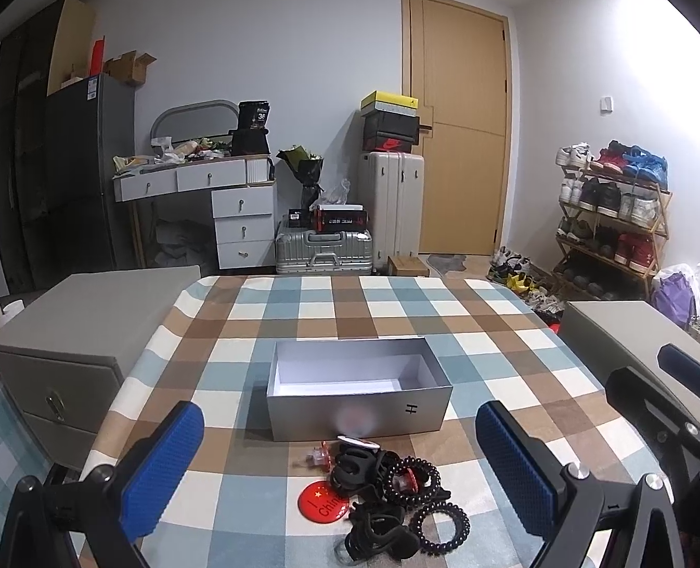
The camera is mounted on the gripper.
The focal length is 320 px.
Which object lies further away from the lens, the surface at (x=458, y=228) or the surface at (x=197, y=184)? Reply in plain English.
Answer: From the camera's viewpoint, the farther of the surface at (x=458, y=228) and the surface at (x=197, y=184) is the surface at (x=458, y=228).
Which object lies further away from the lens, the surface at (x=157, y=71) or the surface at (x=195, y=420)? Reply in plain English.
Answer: Between the surface at (x=157, y=71) and the surface at (x=195, y=420), the greater distance from the camera belongs to the surface at (x=157, y=71).
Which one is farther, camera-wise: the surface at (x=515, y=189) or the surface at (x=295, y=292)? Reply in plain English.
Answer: In terms of distance to the camera, between the surface at (x=515, y=189) and the surface at (x=295, y=292) the larger belongs to the surface at (x=515, y=189).
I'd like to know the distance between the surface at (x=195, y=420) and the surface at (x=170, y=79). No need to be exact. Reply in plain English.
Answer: In the real scene, the surface at (x=195, y=420) and the surface at (x=170, y=79) are separated by 2.4 m, point to point.
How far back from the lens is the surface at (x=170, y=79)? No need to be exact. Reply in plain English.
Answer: From the viewpoint of this photo, the surface at (x=170, y=79) is 1.6 m away.
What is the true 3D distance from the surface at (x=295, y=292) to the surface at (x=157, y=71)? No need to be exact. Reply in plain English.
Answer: In the real scene, the surface at (x=295, y=292) and the surface at (x=157, y=71) are separated by 2.2 m, point to point.
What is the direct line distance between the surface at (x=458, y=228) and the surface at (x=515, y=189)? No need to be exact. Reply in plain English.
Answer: Taking depth into account, the surface at (x=458, y=228) and the surface at (x=515, y=189) are 0.6 m apart.
